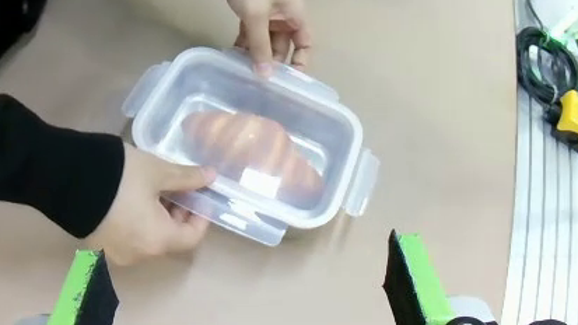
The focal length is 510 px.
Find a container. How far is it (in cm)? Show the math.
Position in the image: (280, 139)
Edge pixels: (135, 86), (367, 202)
Apparent span = √((367 - 135)² + (202 - 86)²) = 259 px
Actual span ≈ 24.3 cm
Depth = focal length · actual span / apparent span = 510 · 24.3 / 259 = 47.8 cm
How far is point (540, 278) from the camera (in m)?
0.614
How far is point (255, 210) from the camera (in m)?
0.417
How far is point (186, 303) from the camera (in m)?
0.411
